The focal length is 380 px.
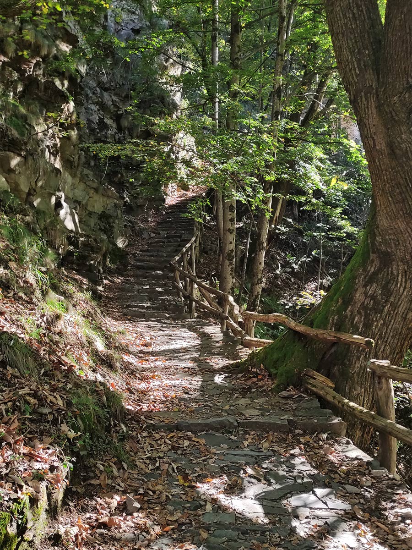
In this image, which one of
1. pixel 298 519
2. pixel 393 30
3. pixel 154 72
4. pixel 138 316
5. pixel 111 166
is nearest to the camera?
pixel 298 519

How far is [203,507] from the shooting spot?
9.19 ft

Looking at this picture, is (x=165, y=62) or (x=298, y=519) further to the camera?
(x=165, y=62)

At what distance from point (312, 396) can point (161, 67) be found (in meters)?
15.6

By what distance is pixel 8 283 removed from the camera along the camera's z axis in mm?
4230

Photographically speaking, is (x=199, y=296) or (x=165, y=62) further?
(x=165, y=62)

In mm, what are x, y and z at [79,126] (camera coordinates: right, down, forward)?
(-3543, -4145, 10570)

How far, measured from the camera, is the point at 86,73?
1318 cm

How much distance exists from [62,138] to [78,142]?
103cm

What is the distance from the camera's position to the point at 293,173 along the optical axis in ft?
30.0

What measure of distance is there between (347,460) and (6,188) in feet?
20.0

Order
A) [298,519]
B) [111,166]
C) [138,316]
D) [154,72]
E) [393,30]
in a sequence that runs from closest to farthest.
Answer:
1. [298,519]
2. [393,30]
3. [138,316]
4. [154,72]
5. [111,166]

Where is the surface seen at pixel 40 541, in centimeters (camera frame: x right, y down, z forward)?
(-91, 147, 208)

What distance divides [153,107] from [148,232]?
4679mm

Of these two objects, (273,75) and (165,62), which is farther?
(165,62)

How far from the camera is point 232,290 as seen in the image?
12.4 m

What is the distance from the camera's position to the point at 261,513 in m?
2.76

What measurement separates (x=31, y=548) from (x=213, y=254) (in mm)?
14158

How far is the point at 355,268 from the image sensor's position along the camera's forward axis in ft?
14.8

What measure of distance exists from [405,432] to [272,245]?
13.5 meters

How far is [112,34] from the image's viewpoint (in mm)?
13875

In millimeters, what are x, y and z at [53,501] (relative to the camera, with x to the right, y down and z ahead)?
(-931, 1385, 2311)

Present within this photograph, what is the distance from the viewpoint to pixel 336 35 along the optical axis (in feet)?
13.3
